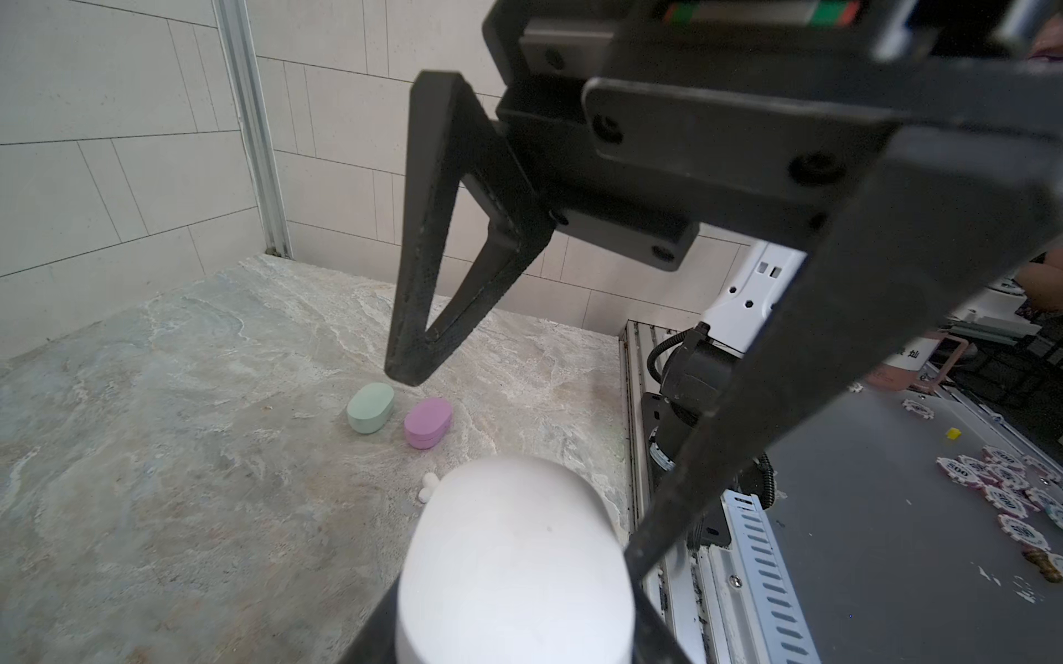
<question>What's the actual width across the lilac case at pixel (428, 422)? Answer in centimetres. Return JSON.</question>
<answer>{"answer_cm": 6.0}</answer>
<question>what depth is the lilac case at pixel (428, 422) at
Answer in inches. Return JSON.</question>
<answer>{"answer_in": 15.6}</answer>
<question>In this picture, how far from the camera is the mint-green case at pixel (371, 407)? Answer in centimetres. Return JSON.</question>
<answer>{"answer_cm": 40.8}</answer>
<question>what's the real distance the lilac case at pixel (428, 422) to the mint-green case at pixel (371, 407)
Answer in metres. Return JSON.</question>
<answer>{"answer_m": 0.067}</answer>
